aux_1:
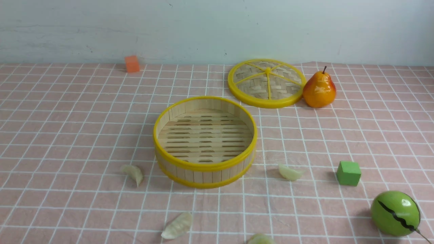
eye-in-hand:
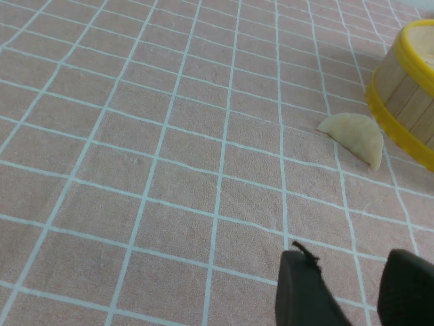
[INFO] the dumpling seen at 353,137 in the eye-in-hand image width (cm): 5.5
